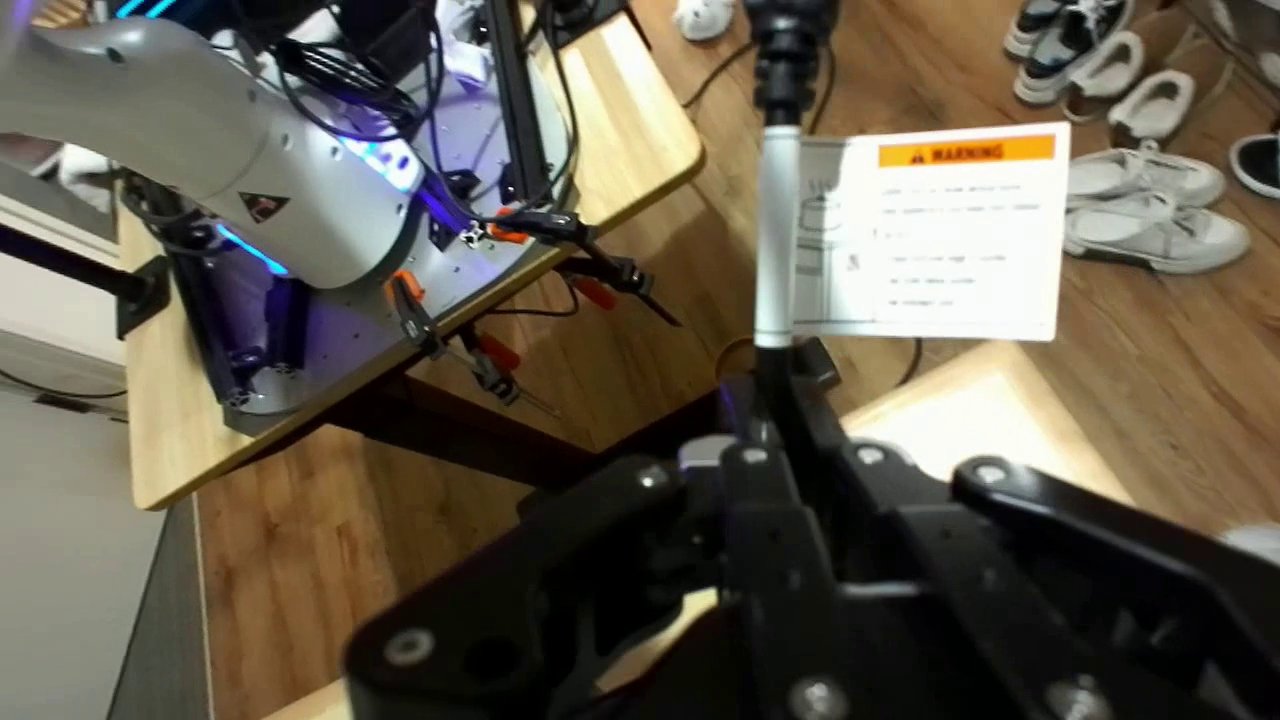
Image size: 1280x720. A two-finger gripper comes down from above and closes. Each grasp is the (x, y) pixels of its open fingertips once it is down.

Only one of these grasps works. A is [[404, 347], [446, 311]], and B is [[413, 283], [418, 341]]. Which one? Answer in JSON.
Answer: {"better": "A", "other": "too_narrow"}

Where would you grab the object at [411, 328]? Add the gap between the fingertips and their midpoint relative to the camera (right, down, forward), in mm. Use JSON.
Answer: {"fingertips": [[395, 339], [446, 301]], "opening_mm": 59, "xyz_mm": [-204, -37, 668]}

